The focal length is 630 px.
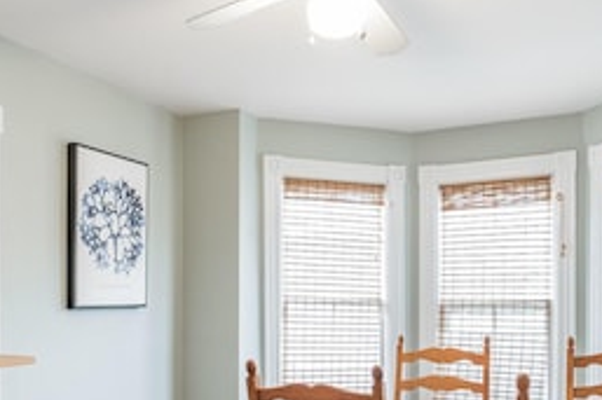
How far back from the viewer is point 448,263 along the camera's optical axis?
4206mm

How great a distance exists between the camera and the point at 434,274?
421cm

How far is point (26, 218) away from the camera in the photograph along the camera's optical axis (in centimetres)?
291

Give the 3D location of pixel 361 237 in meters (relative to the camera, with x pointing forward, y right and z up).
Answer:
(4.25, 0.41, -0.28)

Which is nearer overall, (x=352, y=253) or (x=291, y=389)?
(x=291, y=389)

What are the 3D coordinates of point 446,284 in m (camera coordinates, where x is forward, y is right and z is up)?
(4.19, 0.98, -0.59)

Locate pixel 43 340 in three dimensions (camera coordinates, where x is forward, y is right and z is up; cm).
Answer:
(290, -123, -68)

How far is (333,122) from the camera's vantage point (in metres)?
4.25

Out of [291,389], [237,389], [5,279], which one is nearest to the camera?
[291,389]

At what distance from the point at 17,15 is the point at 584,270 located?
330cm

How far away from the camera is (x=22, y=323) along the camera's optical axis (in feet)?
9.18

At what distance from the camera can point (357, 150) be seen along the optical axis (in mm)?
4319

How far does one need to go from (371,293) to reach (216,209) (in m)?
1.18

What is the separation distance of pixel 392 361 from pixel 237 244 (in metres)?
1.32

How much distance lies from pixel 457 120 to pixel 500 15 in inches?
60.0

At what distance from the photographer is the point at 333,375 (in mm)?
4044

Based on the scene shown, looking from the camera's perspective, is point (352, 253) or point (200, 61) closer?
point (200, 61)

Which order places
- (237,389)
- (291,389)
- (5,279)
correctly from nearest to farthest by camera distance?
(291,389) < (5,279) < (237,389)

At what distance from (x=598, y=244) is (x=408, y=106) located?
1.39 meters

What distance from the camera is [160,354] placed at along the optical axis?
3660 millimetres

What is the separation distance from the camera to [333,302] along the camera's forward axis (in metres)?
4.11

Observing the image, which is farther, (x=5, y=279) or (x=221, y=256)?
(x=221, y=256)

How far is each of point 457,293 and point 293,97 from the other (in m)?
1.67
